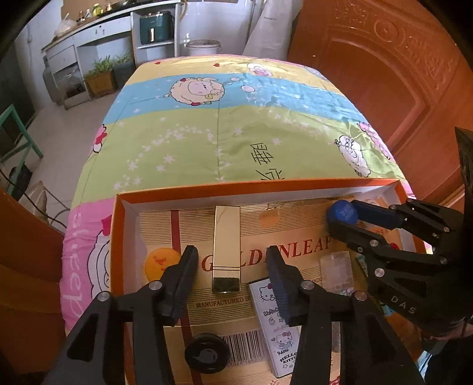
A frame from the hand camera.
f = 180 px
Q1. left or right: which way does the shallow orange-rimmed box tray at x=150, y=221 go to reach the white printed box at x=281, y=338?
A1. right

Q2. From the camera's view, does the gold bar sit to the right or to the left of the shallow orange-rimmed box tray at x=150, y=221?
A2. right

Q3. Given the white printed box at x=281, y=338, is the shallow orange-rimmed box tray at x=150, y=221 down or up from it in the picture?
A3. up

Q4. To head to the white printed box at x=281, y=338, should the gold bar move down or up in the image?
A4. down

